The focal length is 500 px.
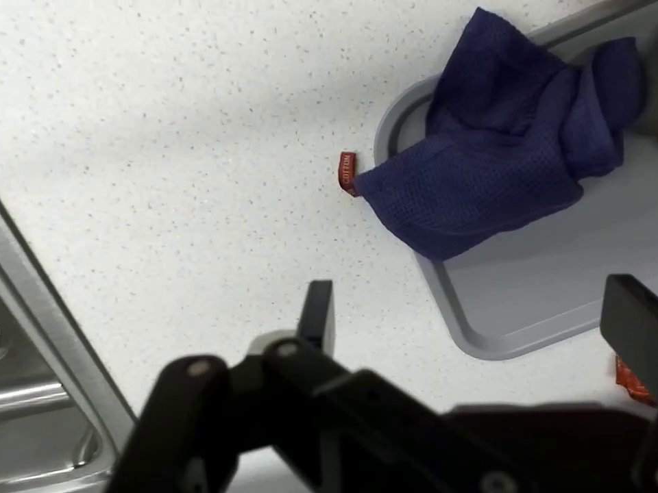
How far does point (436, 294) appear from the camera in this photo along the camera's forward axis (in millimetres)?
458

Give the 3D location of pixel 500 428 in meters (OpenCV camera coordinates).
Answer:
(0.031, 0.033, 0.087)

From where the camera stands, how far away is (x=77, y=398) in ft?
1.749

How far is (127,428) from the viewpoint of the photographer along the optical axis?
556mm

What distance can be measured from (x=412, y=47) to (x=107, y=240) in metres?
0.294

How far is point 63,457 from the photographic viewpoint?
0.601 metres

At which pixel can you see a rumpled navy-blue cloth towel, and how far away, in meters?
[486, 178], 0.340 meters

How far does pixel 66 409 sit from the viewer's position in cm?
64.5

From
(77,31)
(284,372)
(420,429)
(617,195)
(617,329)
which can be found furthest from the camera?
(617,195)

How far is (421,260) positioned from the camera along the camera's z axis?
439 mm

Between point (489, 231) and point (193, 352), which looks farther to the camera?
point (193, 352)

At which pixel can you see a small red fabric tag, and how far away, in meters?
(347, 173), 0.405 meters

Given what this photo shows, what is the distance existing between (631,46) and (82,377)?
56.4 cm

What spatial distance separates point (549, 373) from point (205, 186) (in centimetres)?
41.2

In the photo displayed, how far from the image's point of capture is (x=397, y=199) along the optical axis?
15.23 inches

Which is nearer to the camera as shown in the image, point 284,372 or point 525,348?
point 284,372

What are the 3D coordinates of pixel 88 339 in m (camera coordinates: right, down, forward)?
(-0.223, 0.087, 0.492)

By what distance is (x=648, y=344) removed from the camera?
0.410ft

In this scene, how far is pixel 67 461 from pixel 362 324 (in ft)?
1.243
